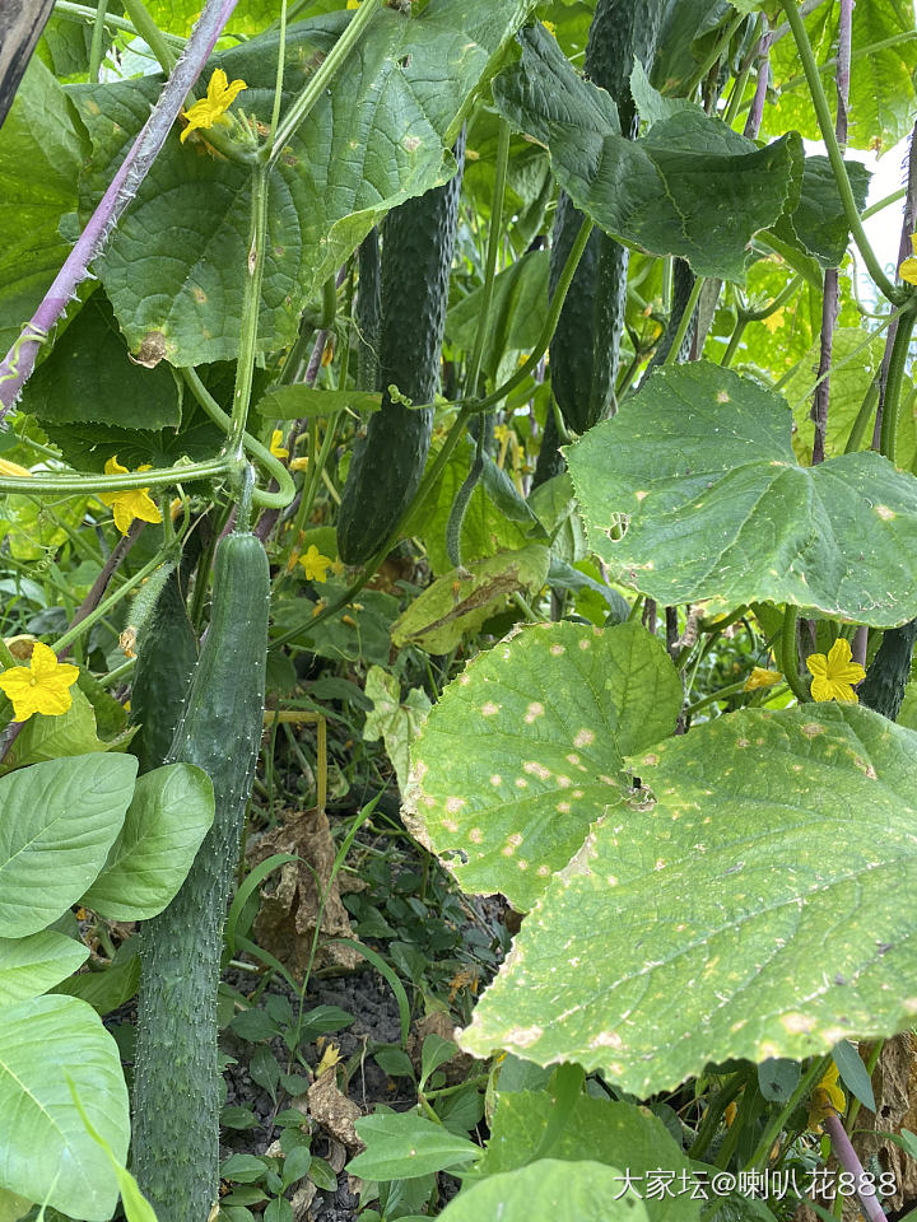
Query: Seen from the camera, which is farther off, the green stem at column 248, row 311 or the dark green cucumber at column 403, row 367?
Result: The dark green cucumber.
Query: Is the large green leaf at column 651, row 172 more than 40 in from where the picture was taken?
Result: Nope.
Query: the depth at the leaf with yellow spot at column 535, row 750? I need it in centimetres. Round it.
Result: 61 cm.
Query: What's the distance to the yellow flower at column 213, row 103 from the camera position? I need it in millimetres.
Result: 560 mm.
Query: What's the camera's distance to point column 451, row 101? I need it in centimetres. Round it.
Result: 58 cm.
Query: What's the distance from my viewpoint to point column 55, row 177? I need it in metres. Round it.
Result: 0.64 m.
